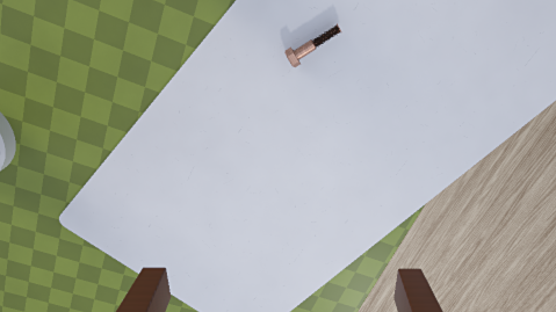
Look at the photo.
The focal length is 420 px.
Where is the bolt vertically relative to where my hand is pointing, in the wrist camera image (centimetres)?
up 4.1
What is the projected distance from the fingertips to the bolt along the approach direction (centimetres)? Just the number.
27.7
The bolt: left or right of the hand?
right
